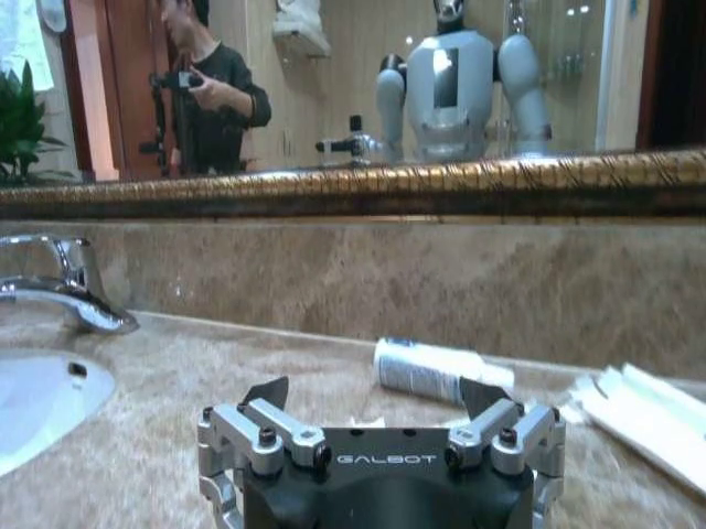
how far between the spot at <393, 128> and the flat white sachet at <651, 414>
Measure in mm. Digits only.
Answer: 1163
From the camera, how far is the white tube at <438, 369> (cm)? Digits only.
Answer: 35.6
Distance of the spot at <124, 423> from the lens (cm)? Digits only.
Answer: 35.2
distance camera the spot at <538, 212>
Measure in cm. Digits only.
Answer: 39.7
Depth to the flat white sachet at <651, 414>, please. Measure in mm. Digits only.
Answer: 290
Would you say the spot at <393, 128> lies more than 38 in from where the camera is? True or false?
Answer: True
